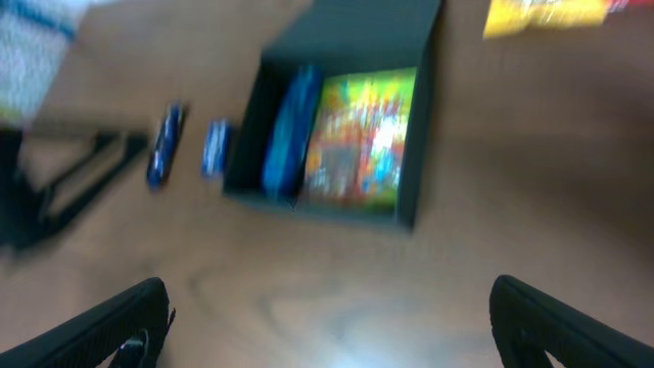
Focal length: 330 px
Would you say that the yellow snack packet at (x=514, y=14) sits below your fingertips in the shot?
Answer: no
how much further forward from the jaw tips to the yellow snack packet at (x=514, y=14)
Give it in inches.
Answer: 13.3
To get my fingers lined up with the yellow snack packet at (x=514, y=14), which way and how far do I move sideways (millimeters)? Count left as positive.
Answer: -210
